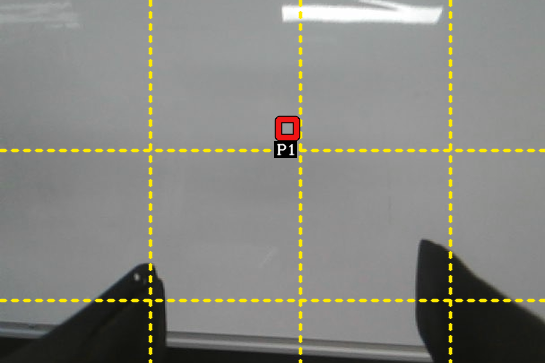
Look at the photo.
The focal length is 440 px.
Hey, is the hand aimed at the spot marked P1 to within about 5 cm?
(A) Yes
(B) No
(A)
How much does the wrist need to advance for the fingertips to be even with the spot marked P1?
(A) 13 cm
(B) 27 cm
(B)
